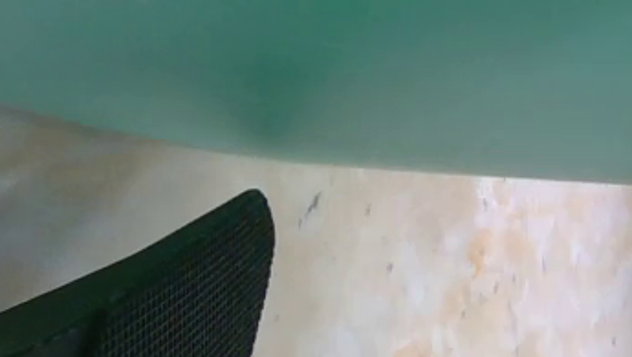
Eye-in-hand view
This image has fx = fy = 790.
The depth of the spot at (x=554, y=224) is 29cm.
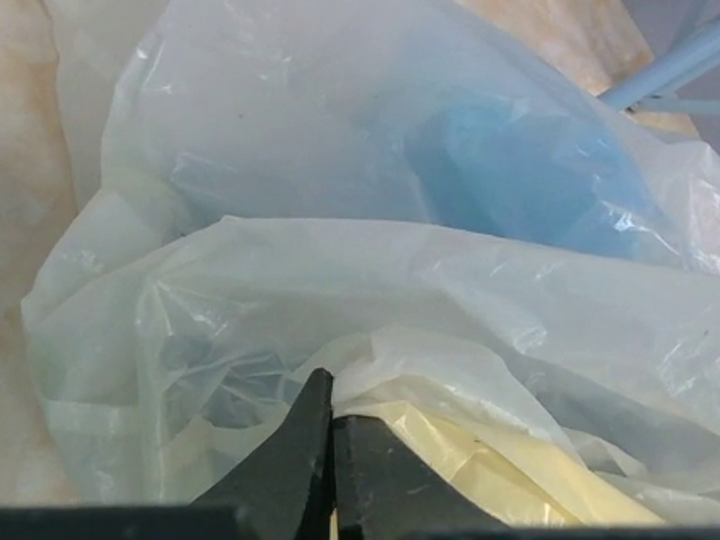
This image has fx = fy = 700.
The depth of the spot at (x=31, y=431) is 27cm.
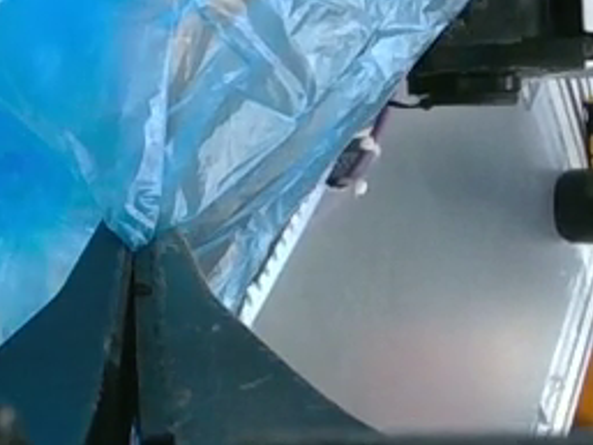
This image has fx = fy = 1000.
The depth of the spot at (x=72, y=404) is 8cm.
